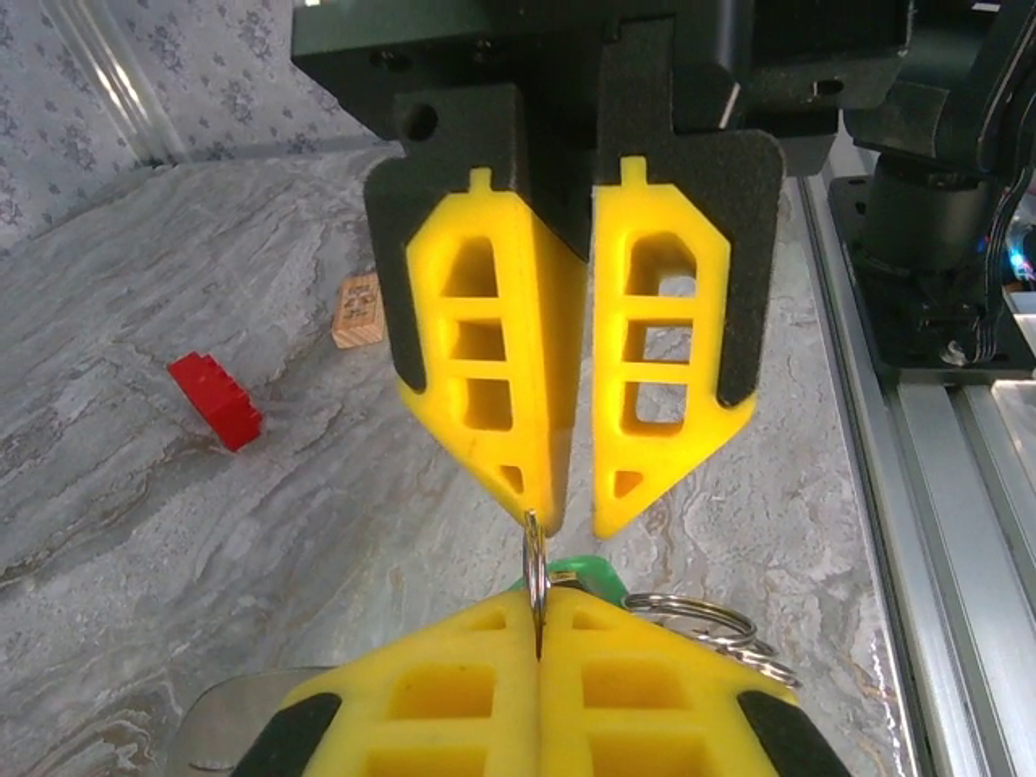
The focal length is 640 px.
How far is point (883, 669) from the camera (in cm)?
22.5
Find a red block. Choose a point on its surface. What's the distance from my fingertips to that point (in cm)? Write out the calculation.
Where the fingertips would meet: pixel (534, 628), depth ~ 9.3 cm
Red block: pixel (214, 392), depth ~ 35.2 cm
Ahead = object depth - fingertip depth = 35.2 - 9.3 = 25.9 cm
Right of the fingertips ~ -17.5 cm
Down from the fingertips ~ -3.3 cm
Total distance = sqrt(ahead**2 + right**2 + down**2) = sqrt(25.9**2 + (-17.5)**2 + (-3.3)**2) = 31.4 cm
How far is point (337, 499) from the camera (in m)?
0.323
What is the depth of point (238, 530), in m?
0.318
